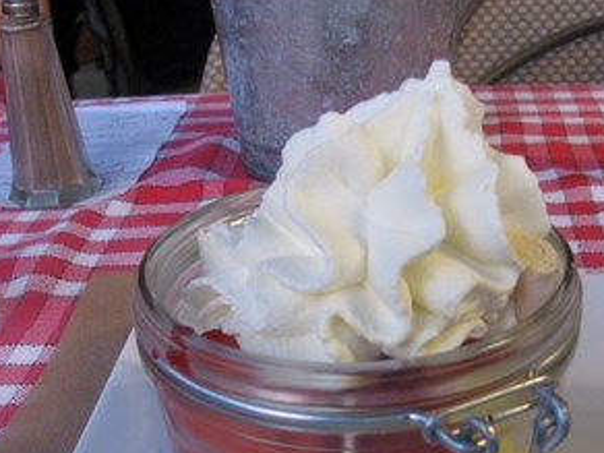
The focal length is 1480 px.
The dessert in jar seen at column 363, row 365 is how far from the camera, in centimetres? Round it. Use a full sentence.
The depth of the dessert in jar seen at column 363, row 365 is 32 centimetres.

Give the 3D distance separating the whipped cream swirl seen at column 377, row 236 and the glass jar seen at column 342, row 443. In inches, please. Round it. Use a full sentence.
The actual distance between the whipped cream swirl seen at column 377, row 236 and the glass jar seen at column 342, row 443 is close to 2 inches.

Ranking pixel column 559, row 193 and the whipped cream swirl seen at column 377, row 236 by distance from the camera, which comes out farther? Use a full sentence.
As for pixel column 559, row 193 and the whipped cream swirl seen at column 377, row 236, the farther away is pixel column 559, row 193.

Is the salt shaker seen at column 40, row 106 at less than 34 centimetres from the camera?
No.

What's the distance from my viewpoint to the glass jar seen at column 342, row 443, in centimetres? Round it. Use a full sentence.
The z-distance from the camera to the glass jar seen at column 342, row 443 is 33 centimetres.

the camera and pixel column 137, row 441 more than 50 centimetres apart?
No.

